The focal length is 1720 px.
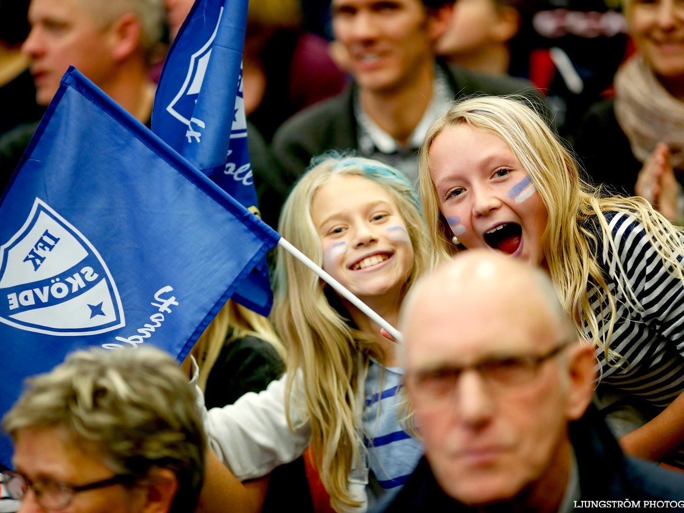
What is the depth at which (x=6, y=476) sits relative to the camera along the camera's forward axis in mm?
4328

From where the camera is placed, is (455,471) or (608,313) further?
(608,313)

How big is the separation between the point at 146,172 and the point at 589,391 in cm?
224

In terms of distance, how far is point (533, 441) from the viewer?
3.36 m

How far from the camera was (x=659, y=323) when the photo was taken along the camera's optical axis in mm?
5512

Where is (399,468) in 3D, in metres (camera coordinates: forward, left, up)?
(6.01, -0.20, -0.74)

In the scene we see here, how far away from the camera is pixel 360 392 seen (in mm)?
6301

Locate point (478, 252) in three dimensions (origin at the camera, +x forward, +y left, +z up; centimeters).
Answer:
(365, -29, 1)

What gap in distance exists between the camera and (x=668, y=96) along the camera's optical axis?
8281 millimetres

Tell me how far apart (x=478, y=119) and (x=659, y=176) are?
2.08m

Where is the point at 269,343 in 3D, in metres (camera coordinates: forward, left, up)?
(7.16, 0.30, -0.36)

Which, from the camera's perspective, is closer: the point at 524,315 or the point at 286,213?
the point at 524,315

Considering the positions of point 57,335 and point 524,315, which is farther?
point 57,335

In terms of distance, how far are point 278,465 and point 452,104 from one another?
4.94 ft

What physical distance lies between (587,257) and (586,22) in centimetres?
573

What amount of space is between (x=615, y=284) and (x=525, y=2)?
6.04 m

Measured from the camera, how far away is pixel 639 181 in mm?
7821

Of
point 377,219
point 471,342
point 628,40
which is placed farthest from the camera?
point 628,40

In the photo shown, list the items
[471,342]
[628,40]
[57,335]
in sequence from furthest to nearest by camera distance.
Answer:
[628,40]
[57,335]
[471,342]

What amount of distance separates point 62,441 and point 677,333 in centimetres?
222

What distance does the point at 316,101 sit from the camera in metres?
10.9

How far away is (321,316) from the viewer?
6.50 metres

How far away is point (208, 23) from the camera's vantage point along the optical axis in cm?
630
